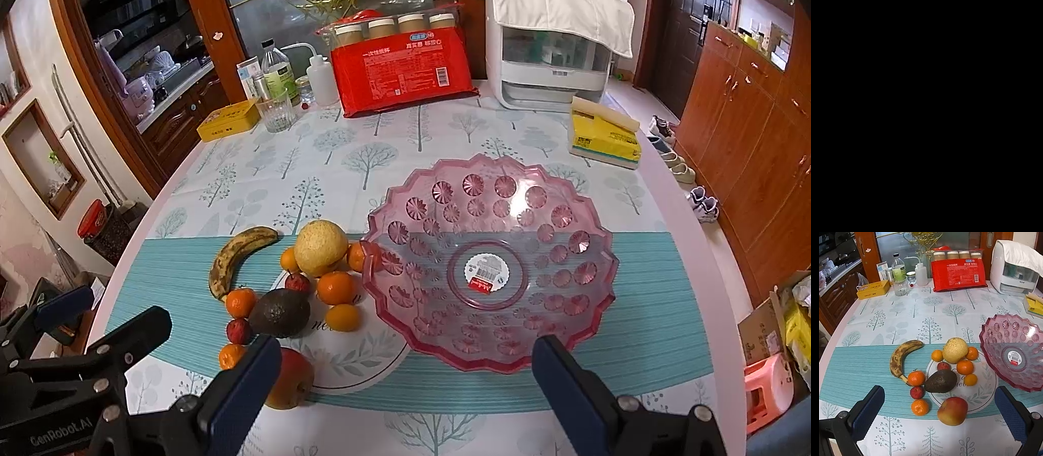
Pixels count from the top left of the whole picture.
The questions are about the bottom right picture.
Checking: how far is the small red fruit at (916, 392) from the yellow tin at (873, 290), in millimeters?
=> 610 millimeters.
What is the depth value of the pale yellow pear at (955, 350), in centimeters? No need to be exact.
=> 33 centimeters.
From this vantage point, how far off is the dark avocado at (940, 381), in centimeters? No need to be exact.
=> 30 centimeters.
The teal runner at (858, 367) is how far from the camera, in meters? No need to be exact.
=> 0.38 meters.
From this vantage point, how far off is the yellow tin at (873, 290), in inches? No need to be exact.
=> 24 inches.
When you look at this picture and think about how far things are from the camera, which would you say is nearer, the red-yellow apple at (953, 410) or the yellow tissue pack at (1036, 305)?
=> The red-yellow apple.
